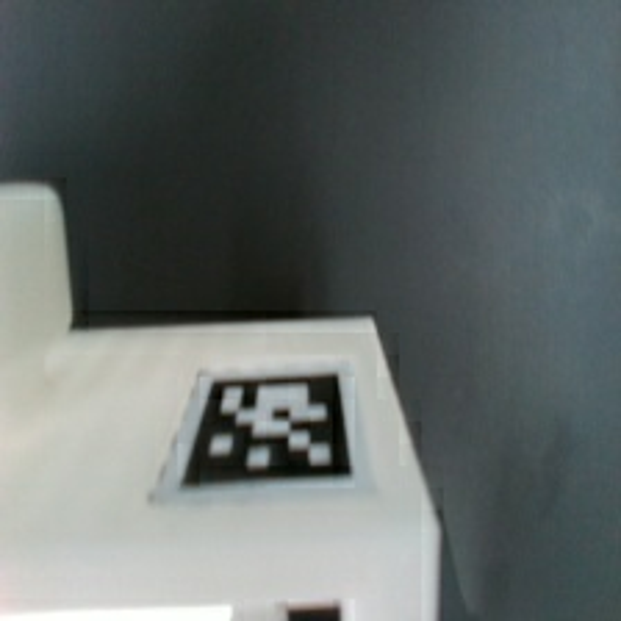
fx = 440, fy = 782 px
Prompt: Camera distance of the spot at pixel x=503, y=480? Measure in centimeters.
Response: The camera is 11.1 centimeters from the spot at pixel x=503, y=480.

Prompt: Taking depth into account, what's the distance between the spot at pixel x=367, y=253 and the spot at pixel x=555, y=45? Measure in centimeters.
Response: Estimated: 4.9 centimeters.

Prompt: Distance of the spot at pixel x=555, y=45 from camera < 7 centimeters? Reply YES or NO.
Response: NO.

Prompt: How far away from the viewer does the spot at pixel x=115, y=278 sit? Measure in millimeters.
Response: Estimated at 97 millimeters.

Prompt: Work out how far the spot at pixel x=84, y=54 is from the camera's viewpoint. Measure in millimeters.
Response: It's about 90 millimeters away.

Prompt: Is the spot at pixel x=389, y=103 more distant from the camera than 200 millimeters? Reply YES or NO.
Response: NO.

